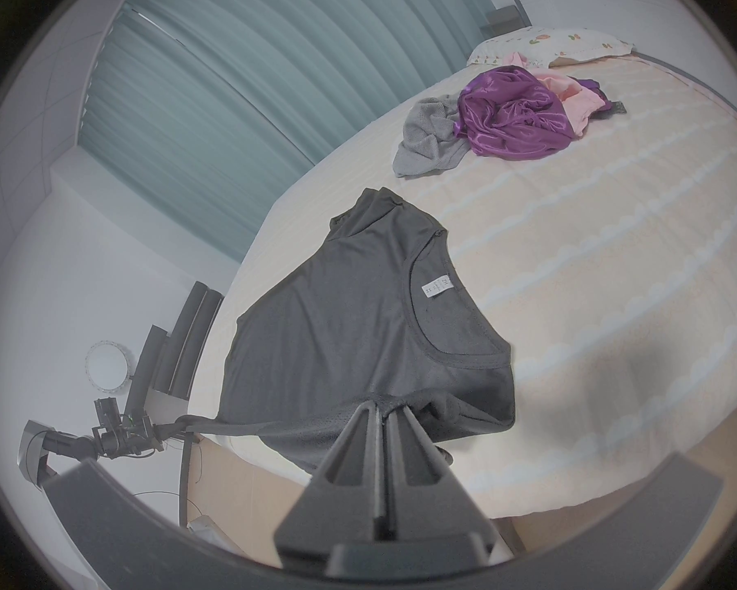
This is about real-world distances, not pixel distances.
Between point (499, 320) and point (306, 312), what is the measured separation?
0.994 feet

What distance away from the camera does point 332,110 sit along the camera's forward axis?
1.163 m

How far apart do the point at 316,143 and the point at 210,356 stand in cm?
153.3

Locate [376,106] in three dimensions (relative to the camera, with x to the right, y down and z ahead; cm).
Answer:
(4.4, -126.9, 113.6)

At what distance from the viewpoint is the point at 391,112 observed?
2.866ft

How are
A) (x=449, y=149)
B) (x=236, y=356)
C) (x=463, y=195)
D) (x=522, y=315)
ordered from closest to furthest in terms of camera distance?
(x=522, y=315) → (x=463, y=195) → (x=449, y=149) → (x=236, y=356)

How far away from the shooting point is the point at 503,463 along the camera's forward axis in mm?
119

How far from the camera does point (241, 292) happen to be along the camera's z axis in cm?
76.8

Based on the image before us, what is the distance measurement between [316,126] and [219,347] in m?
1.515

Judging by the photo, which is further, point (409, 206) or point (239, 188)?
point (239, 188)

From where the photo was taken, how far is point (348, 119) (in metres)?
1.211

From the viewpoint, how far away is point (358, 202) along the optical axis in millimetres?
428

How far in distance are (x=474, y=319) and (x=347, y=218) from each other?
335mm

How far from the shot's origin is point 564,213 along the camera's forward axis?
6.67 inches

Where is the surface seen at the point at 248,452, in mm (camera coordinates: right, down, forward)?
(-225, 289, 307)

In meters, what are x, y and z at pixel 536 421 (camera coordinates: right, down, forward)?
(0.128, 0.098, 0.119)

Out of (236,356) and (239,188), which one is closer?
(236,356)

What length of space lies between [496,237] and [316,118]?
161.9 centimetres

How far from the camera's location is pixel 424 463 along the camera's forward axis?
0.053 m

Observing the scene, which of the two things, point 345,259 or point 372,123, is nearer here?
point 345,259

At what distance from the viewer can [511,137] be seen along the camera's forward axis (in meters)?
0.221

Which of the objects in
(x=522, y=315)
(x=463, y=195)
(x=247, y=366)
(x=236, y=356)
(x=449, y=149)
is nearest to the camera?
(x=522, y=315)

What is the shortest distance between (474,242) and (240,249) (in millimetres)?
2738
